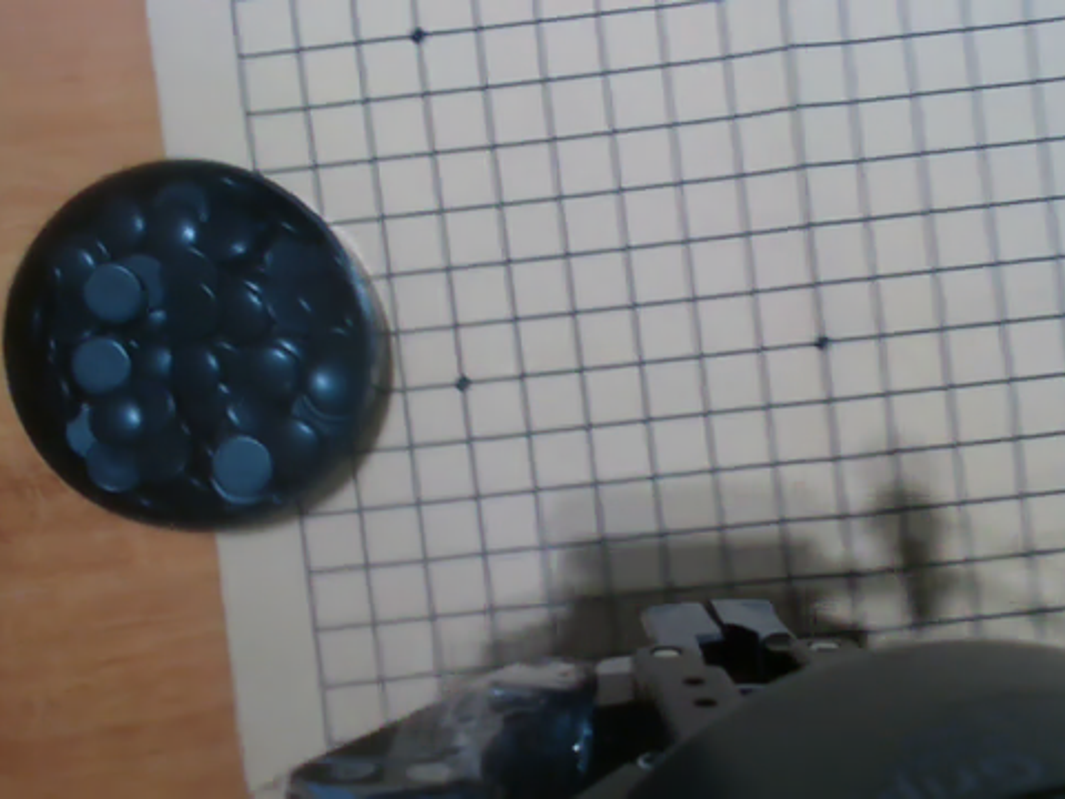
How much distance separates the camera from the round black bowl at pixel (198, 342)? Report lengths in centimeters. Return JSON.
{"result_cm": 36.4}

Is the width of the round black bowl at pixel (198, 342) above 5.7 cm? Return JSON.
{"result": true}

